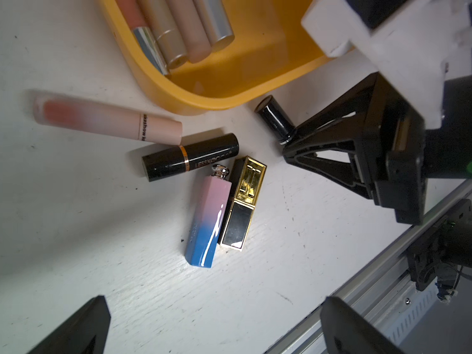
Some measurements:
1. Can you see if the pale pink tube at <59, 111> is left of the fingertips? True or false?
true
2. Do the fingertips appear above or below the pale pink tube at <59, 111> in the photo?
below
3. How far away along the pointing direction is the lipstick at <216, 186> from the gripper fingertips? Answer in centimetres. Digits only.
9.3
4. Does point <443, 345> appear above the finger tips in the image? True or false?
false
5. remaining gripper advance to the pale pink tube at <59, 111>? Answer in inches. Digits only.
3.1
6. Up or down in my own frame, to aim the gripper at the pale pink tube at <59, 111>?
up
